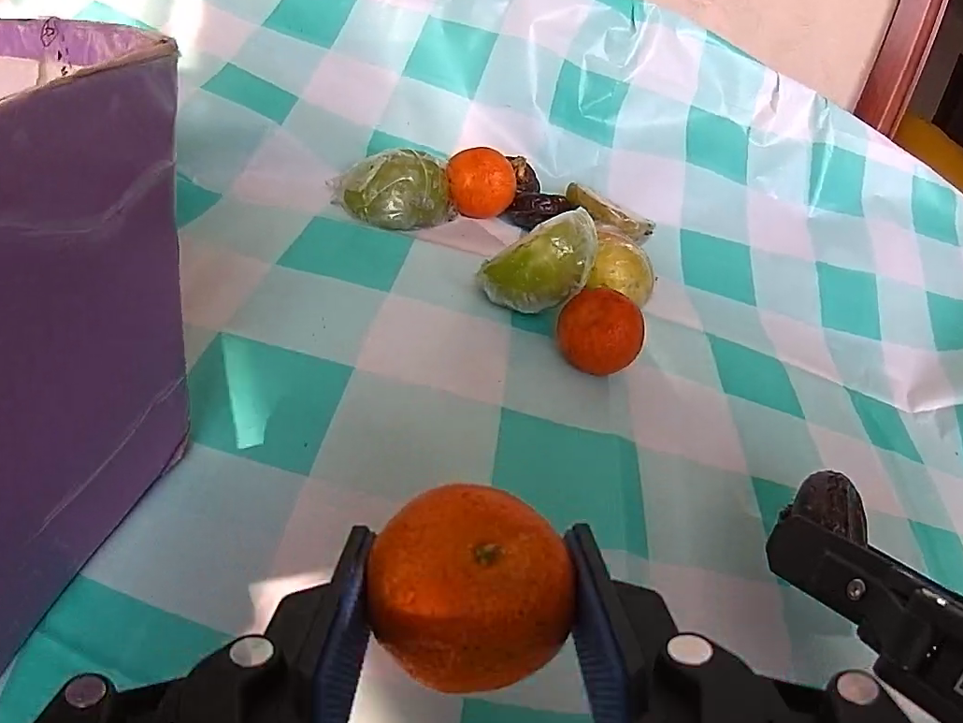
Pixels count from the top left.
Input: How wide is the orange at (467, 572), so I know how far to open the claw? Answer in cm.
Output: 3.7 cm.
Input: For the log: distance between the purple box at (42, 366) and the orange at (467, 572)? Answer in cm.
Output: 8.9 cm.
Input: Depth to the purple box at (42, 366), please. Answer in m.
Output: 0.087 m.
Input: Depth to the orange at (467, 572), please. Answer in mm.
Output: 95 mm.
